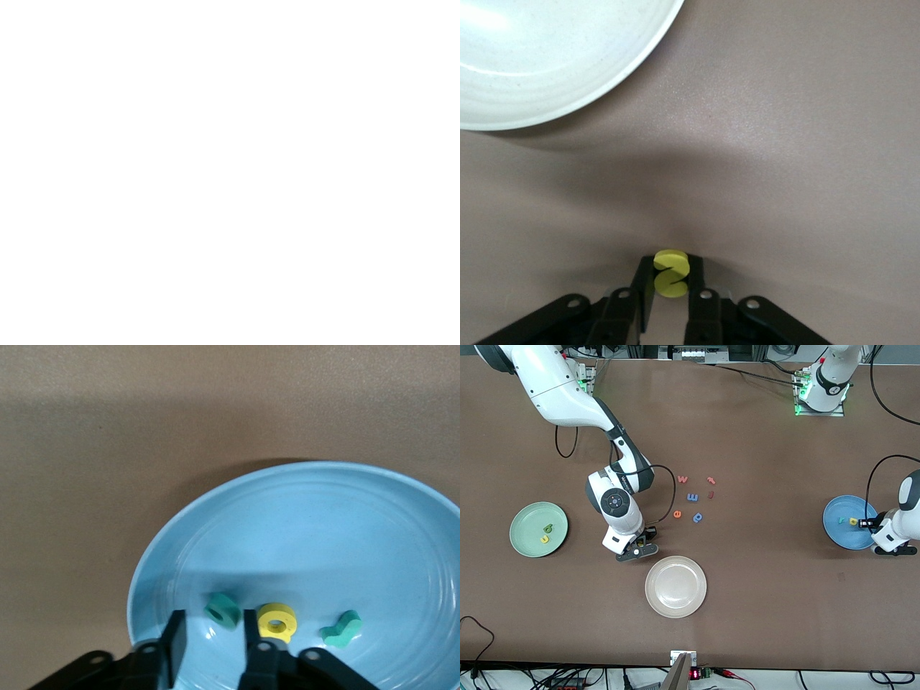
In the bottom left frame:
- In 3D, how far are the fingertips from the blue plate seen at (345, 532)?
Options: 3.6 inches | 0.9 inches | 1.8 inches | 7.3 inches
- 3.6 inches
